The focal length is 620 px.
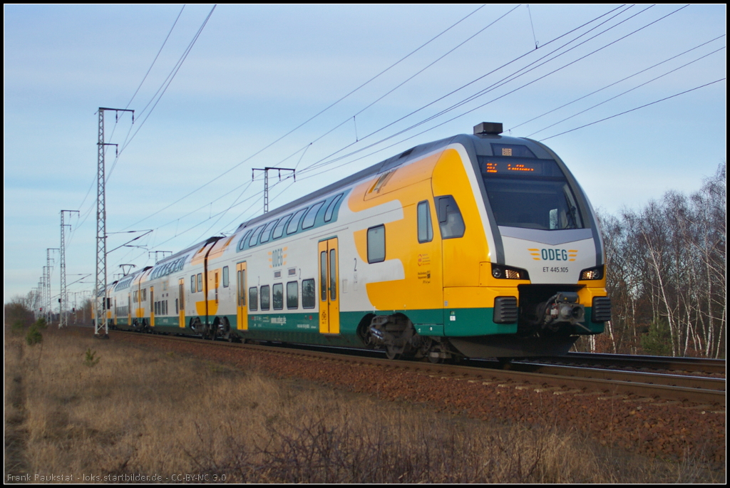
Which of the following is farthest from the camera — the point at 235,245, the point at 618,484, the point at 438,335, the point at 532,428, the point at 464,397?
the point at 235,245

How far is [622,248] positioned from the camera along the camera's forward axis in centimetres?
4784

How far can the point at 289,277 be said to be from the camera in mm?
16266

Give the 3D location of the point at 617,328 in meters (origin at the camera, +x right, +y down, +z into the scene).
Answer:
(15.84, 5.29, 39.00)

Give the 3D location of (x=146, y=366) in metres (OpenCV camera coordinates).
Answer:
(-5.25, 2.95, 14.91)

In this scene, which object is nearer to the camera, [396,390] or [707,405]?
[707,405]

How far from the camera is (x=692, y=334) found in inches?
1336

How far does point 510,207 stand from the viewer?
989 centimetres

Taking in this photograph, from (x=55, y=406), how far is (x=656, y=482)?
903 centimetres

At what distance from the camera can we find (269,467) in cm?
478

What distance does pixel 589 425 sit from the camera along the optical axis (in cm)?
649

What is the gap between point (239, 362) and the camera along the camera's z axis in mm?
15664

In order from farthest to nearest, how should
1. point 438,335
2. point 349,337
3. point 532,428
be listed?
point 349,337
point 438,335
point 532,428

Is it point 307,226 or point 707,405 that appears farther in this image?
point 307,226

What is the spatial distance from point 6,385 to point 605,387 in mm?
11120

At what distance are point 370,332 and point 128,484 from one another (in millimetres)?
7954

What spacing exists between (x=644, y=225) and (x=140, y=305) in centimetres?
3631

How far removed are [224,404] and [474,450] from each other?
510cm

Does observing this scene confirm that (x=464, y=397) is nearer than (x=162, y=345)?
Yes

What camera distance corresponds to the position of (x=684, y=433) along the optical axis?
19.1ft

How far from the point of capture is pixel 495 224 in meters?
9.48

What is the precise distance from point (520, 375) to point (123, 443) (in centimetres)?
555

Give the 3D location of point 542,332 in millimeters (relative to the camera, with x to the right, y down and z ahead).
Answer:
(2849, 1416, 9938)
